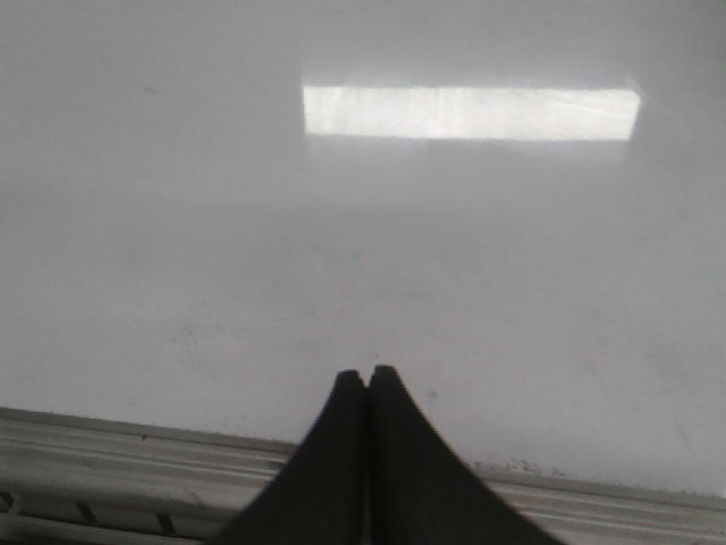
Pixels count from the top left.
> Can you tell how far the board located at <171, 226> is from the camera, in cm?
Roughly 17.2 cm from the viewpoint.
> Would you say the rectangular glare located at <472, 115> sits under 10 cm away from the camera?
No
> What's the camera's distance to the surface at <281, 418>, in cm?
The camera is 17.0 cm from the surface at <281, 418>.
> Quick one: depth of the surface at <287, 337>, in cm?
Roughly 17.1 cm.
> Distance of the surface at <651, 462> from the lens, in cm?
I'd say 15.5 cm.
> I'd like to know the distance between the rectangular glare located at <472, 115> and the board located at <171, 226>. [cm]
Around 9.8 cm.
